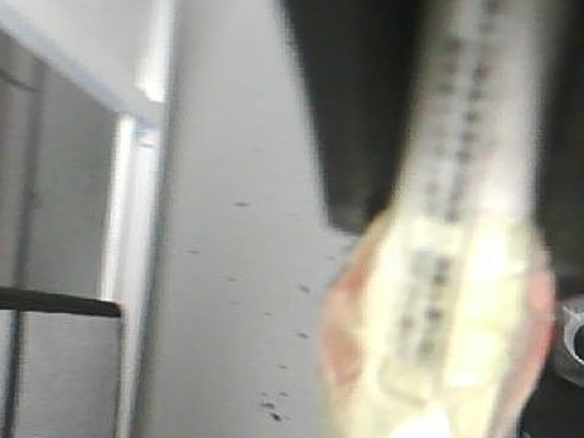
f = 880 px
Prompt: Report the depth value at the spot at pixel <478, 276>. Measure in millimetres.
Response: Maybe 87 millimetres.

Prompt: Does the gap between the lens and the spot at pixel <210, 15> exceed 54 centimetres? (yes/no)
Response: Yes

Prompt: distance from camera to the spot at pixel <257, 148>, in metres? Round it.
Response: Estimated at 1.07 metres.

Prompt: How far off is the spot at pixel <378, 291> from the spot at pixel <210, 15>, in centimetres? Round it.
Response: Estimated: 106 centimetres.

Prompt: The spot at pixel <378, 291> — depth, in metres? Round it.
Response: It's roughly 0.09 metres from the lens.

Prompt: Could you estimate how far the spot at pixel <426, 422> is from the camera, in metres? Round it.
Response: About 0.09 metres.

